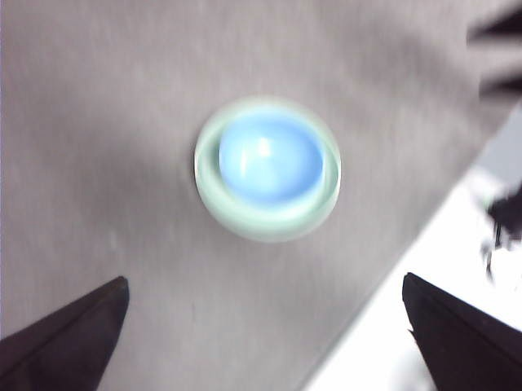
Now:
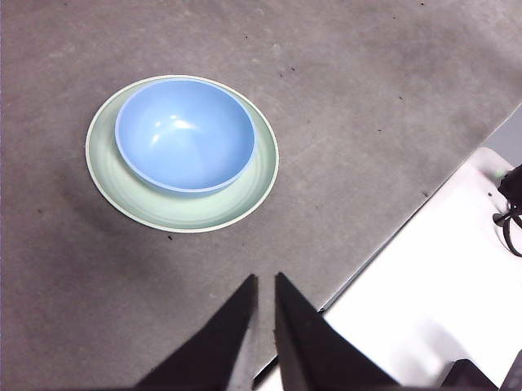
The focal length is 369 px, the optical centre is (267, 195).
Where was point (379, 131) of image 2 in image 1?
[371, 173]
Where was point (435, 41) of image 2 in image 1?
[424, 55]
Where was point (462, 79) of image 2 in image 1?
[452, 95]
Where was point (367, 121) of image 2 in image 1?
[359, 164]
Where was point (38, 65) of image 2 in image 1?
[57, 166]
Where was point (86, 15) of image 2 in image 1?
[88, 101]
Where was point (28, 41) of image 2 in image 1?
[42, 142]
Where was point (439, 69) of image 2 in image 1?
[429, 89]
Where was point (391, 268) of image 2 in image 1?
[386, 311]
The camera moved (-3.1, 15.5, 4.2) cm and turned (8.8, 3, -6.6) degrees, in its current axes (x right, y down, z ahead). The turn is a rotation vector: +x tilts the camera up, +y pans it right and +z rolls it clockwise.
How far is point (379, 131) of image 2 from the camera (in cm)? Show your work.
Match in image 1: (371, 173)
Lens distortion: small
Corrected for the turn = (371, 173) rotated by (-8.8, -3, 6.6) degrees = (349, 241)
Shift in y = 241 - 131 = 110 px
Pixels from centre = 241 - 195 = 46 px
Depth = (focal length * move down - pixels from centre * move ahead) / shift = (369 * 15.5 - 46 * 4.2) / 110 = (5719.5 - 193.2) / 110 = 5526.3 / 110 = 50.2 cm
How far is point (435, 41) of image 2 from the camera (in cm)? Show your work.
Match in image 1: (424, 55)
Lens distortion: small
Corrected for the turn = (424, 55) rotated by (-8.8, -3, 6.6) degrees = (407, 135)
Shift in y = 135 - 41 = 94 px
Pixels from centre = 135 - 195 = -60 px
Depth = (focal length * move down - pixels from centre * move ahead) / shift = (369 * 15.5 - (-60) * 4.2) / 94 = (5719.5 - (-252)) / 94 = 5971.5 / 94 = 63.5 cm
